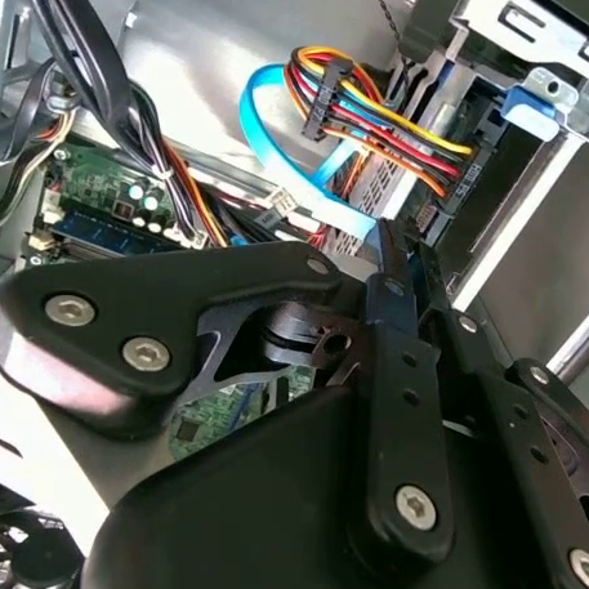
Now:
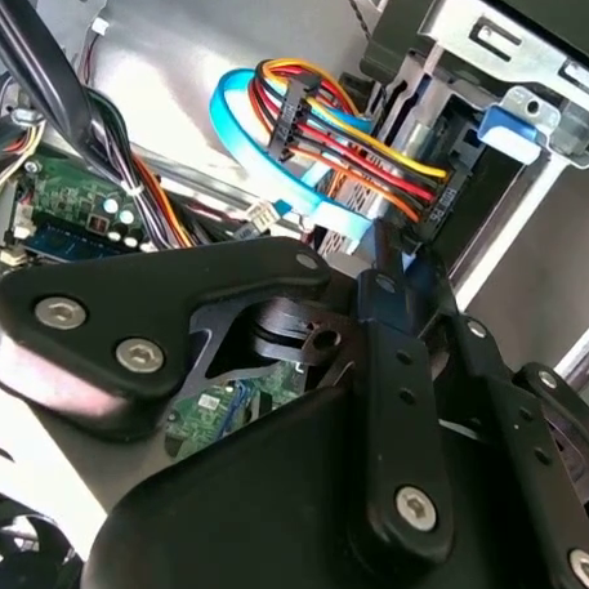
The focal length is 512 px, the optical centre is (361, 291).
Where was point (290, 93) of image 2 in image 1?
[327, 76]
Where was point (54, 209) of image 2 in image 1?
[81, 196]
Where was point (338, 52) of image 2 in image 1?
[357, 43]
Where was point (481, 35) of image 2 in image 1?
[508, 18]
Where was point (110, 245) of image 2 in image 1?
[134, 231]
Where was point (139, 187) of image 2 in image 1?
[169, 171]
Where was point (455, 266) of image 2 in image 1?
[476, 241]
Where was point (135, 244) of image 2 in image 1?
[159, 229]
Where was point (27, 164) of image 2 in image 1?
[57, 151]
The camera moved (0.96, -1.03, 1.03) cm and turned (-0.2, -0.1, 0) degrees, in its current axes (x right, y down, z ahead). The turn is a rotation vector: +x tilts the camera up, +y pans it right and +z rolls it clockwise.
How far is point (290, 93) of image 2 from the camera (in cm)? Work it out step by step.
Same point in image 1: (327, 76)
Lens distortion: small
With the camera's turn undone = (327, 76) rotated by (0.2, 0.1, 0) degrees = (328, 74)
Parallax in x = 328 - 290 = 38 px
Pixels from centre = 328 - 361 = -33 px
Depth = (focal length * move right - pixels from centre * move ahead) / parallax = (512 * 0.96 - (-33) * 1.03) / 38 = (491.52 - (-33.99)) / 38 = 525.51 / 38 = 13.8 cm
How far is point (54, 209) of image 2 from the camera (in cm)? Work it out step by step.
Same point in image 1: (81, 196)
Lens distortion: small
With the camera's turn undone = (81, 196) rotated by (0.2, 0.1, 0) degrees = (82, 194)
Parallax in x = 82 - 54 = 28 px
Pixels from centre = 82 - 361 = -279 px
Depth = (focal length * move right - pixels from centre * move ahead) / parallax = (512 * 0.96 - (-279) * 1.03) / 28 = (491.52 - (-287.37)) / 28 = 778.89 / 28 = 27.8 cm
